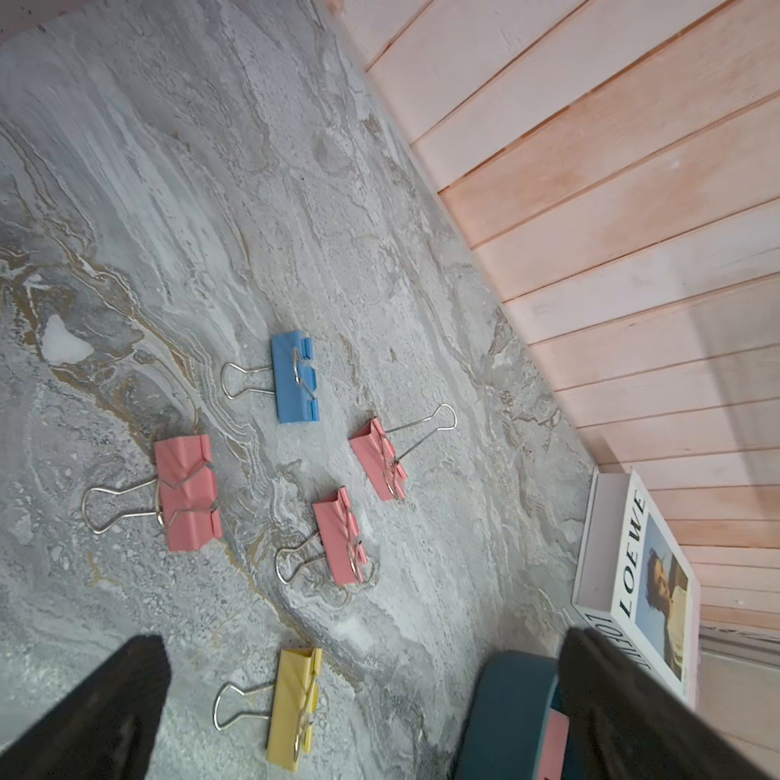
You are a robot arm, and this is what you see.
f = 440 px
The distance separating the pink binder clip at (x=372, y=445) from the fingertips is 19.7 cm.
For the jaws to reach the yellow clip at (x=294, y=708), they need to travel 3.6 cm to the left, 15.3 cm down and 7.5 cm forward.
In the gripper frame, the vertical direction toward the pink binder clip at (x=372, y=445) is down.
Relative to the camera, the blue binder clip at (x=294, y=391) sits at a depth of 25.8 cm.
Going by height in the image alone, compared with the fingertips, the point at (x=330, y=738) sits lower.
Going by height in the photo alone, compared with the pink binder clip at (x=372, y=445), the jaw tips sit lower.
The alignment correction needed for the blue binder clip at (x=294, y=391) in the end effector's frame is 4.1 cm to the left and 2.5 cm down.
